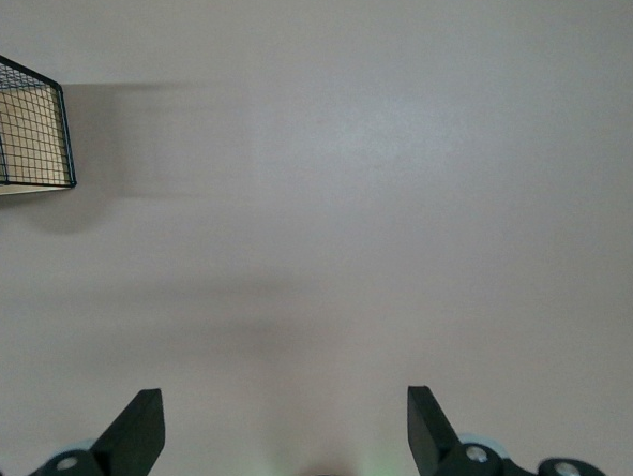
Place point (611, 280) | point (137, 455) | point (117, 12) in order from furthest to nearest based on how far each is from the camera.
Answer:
point (611, 280) > point (117, 12) > point (137, 455)

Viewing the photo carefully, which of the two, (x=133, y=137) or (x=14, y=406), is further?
(x=14, y=406)

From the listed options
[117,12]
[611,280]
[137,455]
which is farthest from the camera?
[611,280]

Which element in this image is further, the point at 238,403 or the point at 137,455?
the point at 238,403

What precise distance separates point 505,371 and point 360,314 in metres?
0.26

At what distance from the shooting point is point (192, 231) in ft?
2.14

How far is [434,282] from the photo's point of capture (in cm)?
66.4

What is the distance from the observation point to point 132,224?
0.65 m

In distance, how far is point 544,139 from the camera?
642mm

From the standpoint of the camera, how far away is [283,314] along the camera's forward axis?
668mm

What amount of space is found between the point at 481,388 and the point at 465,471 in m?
0.66

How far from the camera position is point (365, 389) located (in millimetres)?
683

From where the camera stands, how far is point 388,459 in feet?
2.28

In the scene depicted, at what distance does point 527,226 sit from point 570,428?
353 millimetres

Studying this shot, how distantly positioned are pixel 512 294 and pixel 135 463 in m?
0.66

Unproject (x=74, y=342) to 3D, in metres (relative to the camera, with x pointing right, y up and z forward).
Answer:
(-0.399, -0.172, 0.671)

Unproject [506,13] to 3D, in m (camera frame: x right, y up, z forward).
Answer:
(0.284, 0.336, 0.621)

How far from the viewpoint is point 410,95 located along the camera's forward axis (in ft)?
2.08

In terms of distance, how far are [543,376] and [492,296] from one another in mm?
165

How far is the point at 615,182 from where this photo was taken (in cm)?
64.9

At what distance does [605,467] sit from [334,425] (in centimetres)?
46.8

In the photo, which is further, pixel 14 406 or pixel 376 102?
pixel 14 406

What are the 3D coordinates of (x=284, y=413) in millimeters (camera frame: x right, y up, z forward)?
(-54, -293, 686)
